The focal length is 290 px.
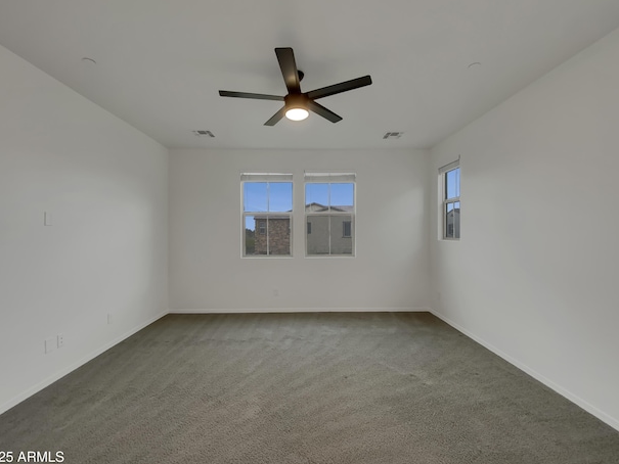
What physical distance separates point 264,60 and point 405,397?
2.84 meters

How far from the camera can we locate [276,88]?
274 centimetres

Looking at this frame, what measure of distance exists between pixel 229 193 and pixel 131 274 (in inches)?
70.1

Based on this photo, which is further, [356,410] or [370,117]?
[370,117]

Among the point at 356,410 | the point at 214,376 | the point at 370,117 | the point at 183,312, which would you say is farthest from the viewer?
the point at 183,312

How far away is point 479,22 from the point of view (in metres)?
1.87

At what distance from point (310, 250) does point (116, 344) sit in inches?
112

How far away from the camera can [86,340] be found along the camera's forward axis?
2.91 meters

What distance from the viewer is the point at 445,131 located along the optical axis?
3.90 metres

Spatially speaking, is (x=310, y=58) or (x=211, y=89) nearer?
(x=310, y=58)

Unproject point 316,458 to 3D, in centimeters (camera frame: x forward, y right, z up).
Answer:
(166, 4, -129)

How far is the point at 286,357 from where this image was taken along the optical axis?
3.02 metres

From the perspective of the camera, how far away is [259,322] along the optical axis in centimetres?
416

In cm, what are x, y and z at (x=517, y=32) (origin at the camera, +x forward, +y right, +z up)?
(194, 137, 132)

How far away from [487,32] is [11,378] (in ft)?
13.6

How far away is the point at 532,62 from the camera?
2.29 m

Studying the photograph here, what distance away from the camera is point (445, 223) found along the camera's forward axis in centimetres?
441

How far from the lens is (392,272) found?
4.71m

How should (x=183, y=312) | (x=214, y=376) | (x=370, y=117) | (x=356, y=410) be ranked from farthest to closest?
(x=183, y=312), (x=370, y=117), (x=214, y=376), (x=356, y=410)

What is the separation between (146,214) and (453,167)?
425 centimetres

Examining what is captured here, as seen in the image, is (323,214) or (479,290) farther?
(323,214)

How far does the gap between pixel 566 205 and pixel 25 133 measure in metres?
4.25

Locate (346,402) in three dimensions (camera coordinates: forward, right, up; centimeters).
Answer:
(221, 28, -129)
